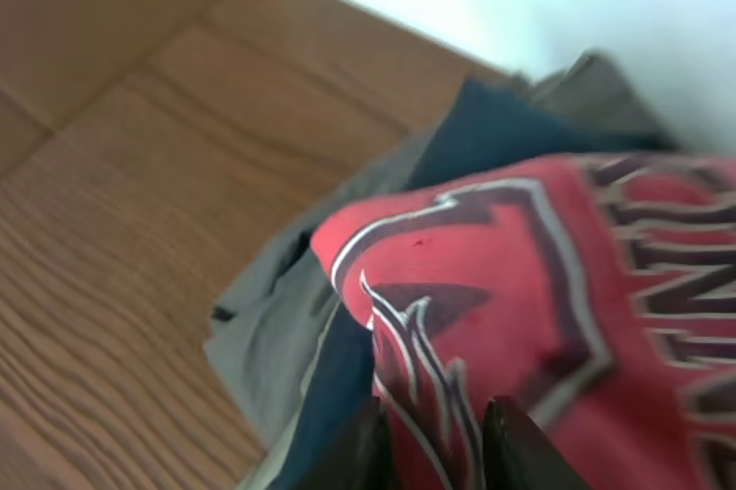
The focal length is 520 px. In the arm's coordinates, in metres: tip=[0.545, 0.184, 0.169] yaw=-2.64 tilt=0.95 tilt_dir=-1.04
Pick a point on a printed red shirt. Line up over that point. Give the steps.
Printed red shirt: pixel (640, 320)
Going straight down, the gripper lands at: (448, 481)
Gap right in the image: about 0.052 m
Gap up in the image: about 0.030 m
Image right, in the arm's axes = (cos(yaw), sin(yaw)) = (cos(-2.64), sin(-2.64)) = (-0.877, -0.481)
Image up, in the arm's axes = (-sin(yaw), cos(yaw)) = (0.481, -0.877)
Move = gap right * image right + gap up * image up = 0.052 * (-0.877, -0.481) + 0.030 * (0.481, -0.877) = (-0.031, -0.051) m
New position = tip + move = (0.545, 0.184) + (-0.031, -0.051) = (0.514, 0.133) m
Length of the move = sqrt((-0.031)^2 + (-0.051)^2) = 0.060 m
Lined up before moving (within 0.02 m)? 0.060 >= 0.02, so no
